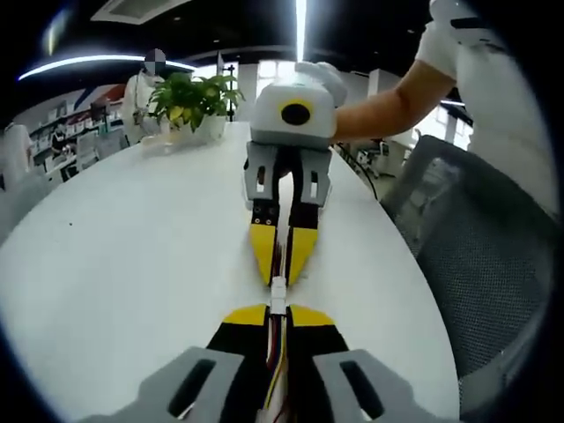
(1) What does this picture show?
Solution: Two yellow-tipped grippers meet at a small white connector with thin wires above a white table, in a room with a potted plant and office chairs.
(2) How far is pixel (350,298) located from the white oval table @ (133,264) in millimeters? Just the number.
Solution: 229
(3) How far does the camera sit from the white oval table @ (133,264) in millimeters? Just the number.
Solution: 156
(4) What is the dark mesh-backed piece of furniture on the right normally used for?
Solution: Sitting on
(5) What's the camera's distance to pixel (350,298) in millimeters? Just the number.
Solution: 151
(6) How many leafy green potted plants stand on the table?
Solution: One
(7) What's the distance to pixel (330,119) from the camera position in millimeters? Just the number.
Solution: 136
